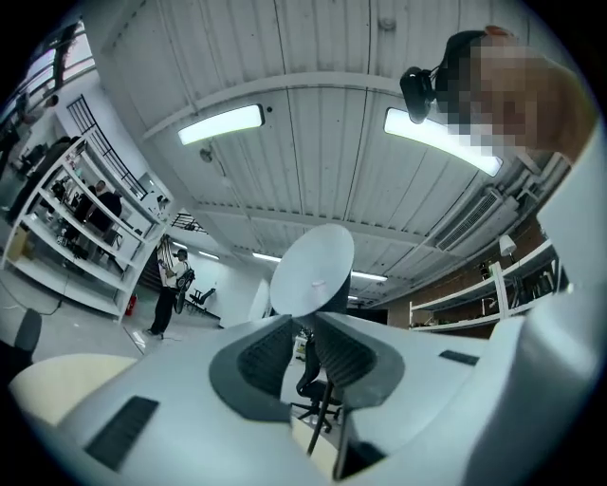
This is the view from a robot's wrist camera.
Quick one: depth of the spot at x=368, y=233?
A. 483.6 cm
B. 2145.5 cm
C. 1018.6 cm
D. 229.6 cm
D.
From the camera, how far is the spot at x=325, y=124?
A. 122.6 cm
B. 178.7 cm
A.
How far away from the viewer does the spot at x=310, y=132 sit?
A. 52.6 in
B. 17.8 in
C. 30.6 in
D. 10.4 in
A.
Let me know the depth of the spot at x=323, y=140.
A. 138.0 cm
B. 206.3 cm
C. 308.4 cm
A.
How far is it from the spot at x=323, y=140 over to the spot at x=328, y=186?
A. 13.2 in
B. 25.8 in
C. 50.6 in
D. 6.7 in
B.
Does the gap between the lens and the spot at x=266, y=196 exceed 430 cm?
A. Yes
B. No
B.
